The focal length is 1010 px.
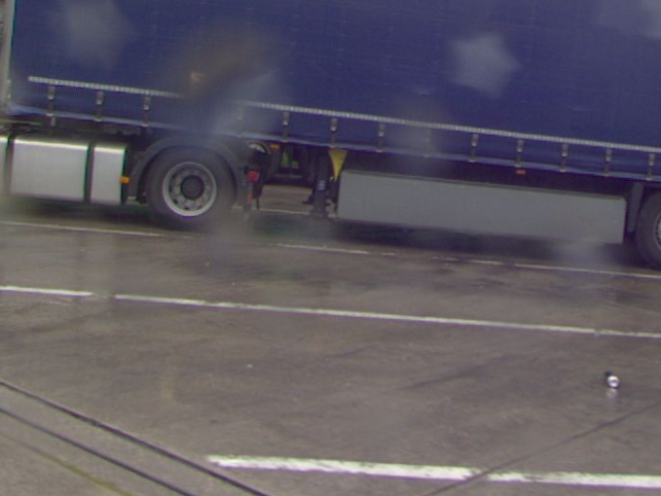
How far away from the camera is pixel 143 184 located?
12.4m

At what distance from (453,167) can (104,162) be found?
404 centimetres

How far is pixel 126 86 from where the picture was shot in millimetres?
11709

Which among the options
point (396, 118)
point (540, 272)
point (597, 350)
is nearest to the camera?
point (597, 350)

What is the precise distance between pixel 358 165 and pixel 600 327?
4839 millimetres

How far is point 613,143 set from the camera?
11.9m

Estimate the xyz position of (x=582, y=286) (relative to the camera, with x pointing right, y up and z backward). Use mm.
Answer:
(2614, -396, -10316)

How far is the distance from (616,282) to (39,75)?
693 cm

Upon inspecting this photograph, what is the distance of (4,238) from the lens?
1055 centimetres

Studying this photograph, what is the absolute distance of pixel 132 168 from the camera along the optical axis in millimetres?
12033

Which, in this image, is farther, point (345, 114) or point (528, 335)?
point (345, 114)

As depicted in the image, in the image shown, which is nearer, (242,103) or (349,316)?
(349,316)

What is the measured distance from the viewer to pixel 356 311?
27.0 feet

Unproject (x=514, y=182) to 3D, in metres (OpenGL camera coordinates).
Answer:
(2.29, 0.78, -12.41)

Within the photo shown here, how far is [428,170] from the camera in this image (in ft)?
40.9

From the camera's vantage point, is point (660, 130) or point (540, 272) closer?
point (540, 272)

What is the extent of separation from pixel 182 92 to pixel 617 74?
5.11 m

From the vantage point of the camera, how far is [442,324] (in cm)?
796

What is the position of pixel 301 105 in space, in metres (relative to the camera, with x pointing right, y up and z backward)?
(-0.31, 1.58, -11.72)

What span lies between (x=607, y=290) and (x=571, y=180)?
8.14ft

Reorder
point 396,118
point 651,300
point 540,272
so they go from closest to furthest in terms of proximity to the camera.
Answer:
point 651,300
point 540,272
point 396,118

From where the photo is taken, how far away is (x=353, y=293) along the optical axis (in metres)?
8.97

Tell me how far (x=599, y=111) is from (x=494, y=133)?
1.32 m
